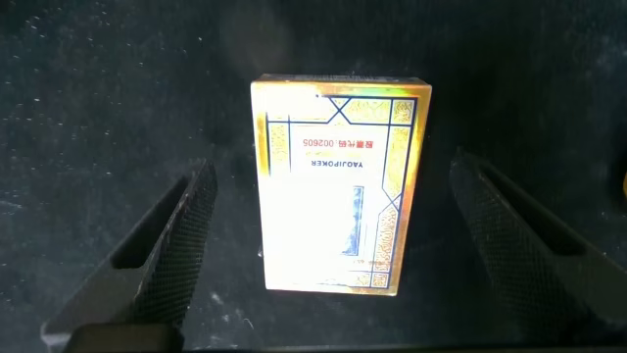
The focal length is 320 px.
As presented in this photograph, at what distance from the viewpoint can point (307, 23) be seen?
0.113 meters

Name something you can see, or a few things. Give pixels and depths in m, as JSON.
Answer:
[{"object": "gold-bordered card box", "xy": [337, 181], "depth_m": 0.120}]

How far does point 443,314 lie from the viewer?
17.1 cm

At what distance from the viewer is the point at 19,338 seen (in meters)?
0.208

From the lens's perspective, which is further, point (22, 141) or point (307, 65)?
point (22, 141)

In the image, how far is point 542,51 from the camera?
11.2 cm

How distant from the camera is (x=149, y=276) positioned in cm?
7.2

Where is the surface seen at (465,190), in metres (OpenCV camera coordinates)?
(0.055, 0.005, 0.109)

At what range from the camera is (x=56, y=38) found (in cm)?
12.1

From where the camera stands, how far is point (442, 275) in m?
0.159

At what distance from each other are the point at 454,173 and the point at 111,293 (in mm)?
114

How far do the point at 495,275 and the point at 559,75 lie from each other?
0.258 ft

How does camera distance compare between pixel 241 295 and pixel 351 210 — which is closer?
pixel 351 210

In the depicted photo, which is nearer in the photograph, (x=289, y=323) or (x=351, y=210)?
(x=351, y=210)

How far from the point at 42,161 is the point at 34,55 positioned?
4.9 cm

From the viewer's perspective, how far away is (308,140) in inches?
4.47

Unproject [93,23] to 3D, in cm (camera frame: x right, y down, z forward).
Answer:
(-8.0, -5.7, 11.8)
